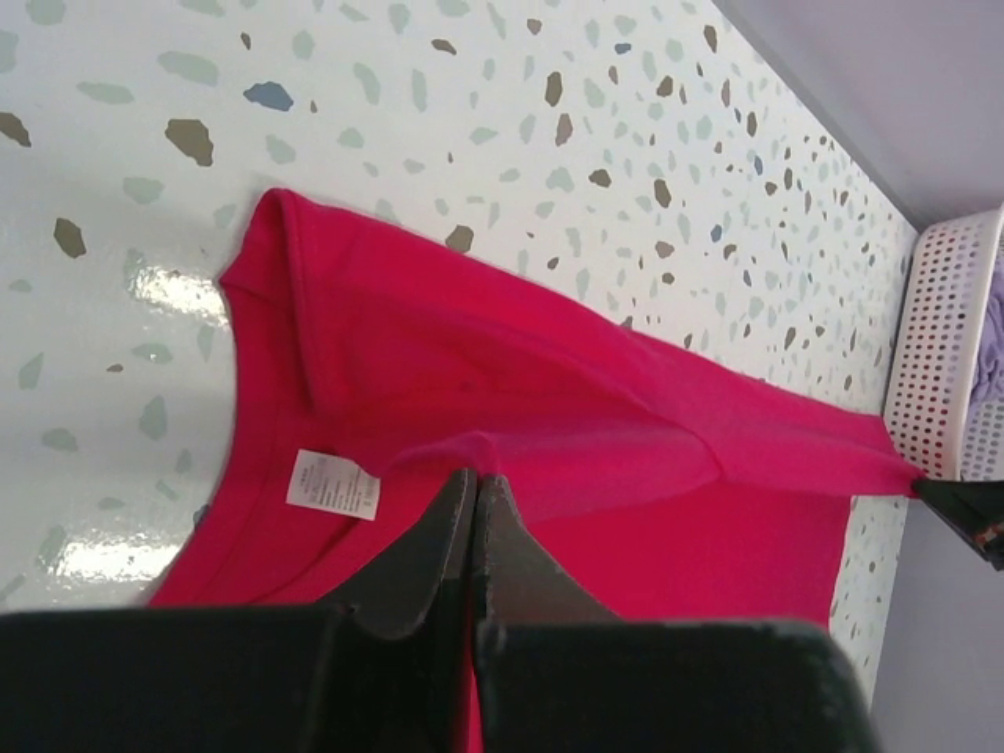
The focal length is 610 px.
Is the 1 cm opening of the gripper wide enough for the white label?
No.
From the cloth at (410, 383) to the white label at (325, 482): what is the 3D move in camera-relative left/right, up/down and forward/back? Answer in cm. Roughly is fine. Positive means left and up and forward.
+4, -5, -1
